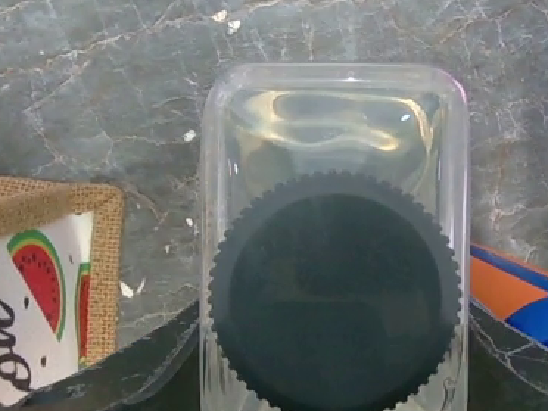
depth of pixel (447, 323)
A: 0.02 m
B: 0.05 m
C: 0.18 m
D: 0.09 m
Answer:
D
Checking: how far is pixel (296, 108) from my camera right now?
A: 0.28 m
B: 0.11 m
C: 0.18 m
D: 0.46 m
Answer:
B
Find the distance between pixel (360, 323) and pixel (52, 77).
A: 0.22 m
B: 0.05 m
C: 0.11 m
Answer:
A
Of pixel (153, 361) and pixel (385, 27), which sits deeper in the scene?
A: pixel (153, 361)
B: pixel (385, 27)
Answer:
B
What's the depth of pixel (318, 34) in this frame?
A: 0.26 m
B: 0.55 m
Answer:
A
